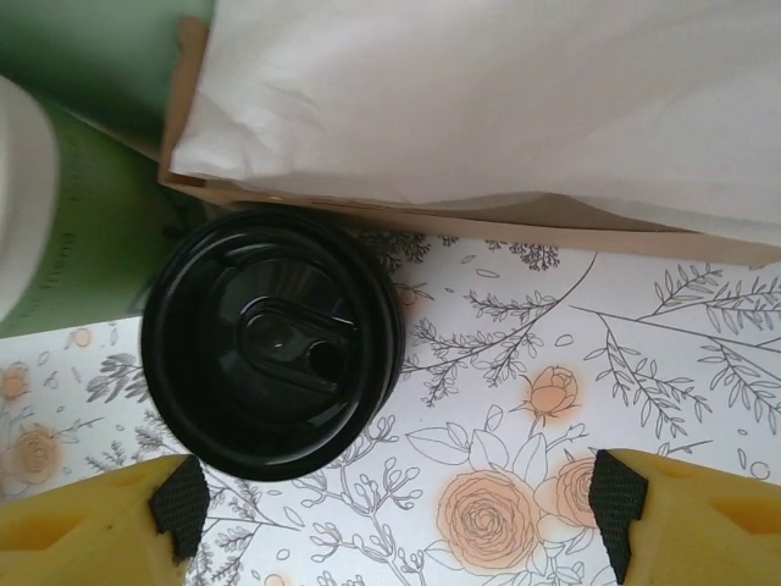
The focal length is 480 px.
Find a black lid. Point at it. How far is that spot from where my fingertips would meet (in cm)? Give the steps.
Where the fingertips would meet: at (400, 474), depth ≈ 9.3 cm
Black lid: at (272, 336), depth ≈ 18.6 cm
Forward = object depth − fingertip depth = 18.6 − 9.3 = 9.3 cm
Right of the fingertips ≈ -4.8 cm
Down from the fingertips ≈ -1.9 cm
Distance = √(forward² + right² + down²) = √(9.3² + (-4.8)² + (-1.9)²) = 10.6 cm
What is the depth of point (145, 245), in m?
0.174
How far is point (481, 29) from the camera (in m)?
0.152
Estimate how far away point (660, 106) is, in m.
0.123
